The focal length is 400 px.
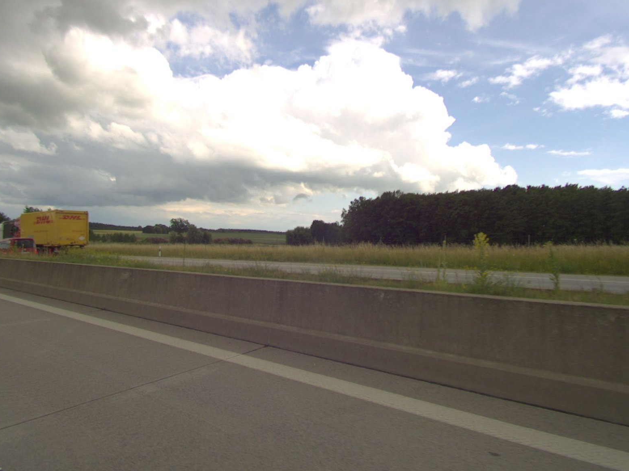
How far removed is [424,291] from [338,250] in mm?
26905

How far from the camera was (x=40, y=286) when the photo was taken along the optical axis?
10.5 metres

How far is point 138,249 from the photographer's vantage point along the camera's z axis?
165 feet

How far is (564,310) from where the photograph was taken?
3.76m

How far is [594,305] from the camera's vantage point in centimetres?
363

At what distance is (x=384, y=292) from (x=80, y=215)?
3029cm

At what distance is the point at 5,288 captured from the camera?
1199 centimetres

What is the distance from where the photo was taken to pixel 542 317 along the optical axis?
384 cm

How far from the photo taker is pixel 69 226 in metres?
28.1

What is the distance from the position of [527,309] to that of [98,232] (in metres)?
32.0

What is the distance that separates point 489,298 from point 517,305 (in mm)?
242

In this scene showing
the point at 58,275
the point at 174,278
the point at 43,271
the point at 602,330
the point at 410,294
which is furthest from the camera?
the point at 43,271

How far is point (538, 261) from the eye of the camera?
2380 cm

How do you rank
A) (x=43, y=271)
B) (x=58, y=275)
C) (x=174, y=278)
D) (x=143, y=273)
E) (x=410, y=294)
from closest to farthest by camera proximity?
1. (x=410, y=294)
2. (x=174, y=278)
3. (x=143, y=273)
4. (x=58, y=275)
5. (x=43, y=271)

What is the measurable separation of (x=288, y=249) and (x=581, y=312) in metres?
32.5

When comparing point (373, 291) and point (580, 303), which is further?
point (373, 291)

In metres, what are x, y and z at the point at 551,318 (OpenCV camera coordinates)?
(2.10, 0.72, 3.79)

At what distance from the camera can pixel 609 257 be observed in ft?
73.5

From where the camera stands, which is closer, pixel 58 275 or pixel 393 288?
pixel 393 288

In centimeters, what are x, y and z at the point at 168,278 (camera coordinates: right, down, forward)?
(-264, 75, 711)

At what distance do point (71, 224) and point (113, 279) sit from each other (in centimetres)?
2411

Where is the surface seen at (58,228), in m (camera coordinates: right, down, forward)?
(-19.24, -0.47, 28.82)

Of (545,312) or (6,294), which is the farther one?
(6,294)
